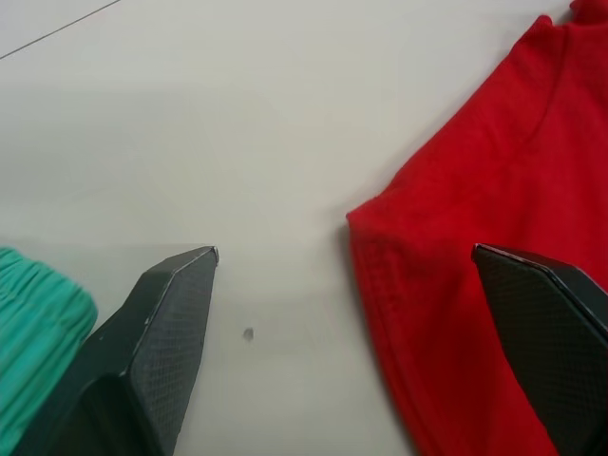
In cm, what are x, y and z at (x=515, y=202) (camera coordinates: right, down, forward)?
(6.7, -0.7, 11.6)

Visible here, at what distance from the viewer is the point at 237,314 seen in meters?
0.10

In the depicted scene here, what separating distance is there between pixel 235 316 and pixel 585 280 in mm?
77

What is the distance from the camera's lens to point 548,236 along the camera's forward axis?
4.26 inches

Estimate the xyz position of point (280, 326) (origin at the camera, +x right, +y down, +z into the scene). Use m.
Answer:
(-0.006, 0.026, 0.099)

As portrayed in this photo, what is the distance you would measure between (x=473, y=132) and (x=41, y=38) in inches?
6.08

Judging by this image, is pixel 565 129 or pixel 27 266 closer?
pixel 27 266

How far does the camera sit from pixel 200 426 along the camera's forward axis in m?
0.09

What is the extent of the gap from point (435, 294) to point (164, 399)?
68mm

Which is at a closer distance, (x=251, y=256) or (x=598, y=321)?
(x=598, y=321)

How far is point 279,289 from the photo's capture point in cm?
10.3

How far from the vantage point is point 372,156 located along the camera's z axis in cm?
12.9

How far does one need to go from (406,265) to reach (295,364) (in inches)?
1.51

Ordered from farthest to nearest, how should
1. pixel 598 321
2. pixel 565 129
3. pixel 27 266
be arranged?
pixel 565 129 → pixel 27 266 → pixel 598 321

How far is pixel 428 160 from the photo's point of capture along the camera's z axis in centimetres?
11.9

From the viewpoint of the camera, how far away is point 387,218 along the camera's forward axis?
102mm

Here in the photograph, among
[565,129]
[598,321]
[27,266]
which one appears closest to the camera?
[598,321]

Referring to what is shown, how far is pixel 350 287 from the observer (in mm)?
107

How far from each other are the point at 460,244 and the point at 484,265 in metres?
0.01

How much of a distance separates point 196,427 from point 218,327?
0.02 m

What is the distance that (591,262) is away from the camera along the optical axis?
0.10 meters

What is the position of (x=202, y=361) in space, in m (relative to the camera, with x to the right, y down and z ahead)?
(-0.025, 0.033, 0.093)
